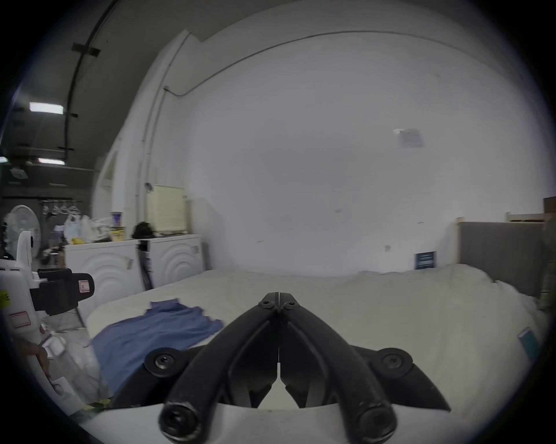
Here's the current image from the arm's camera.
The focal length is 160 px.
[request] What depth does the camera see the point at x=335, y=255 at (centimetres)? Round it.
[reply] 111 cm
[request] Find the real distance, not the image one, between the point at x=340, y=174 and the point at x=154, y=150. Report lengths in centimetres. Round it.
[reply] 233 cm
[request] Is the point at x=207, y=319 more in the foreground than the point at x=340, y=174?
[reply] yes
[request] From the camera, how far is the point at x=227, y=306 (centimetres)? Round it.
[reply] 69 cm
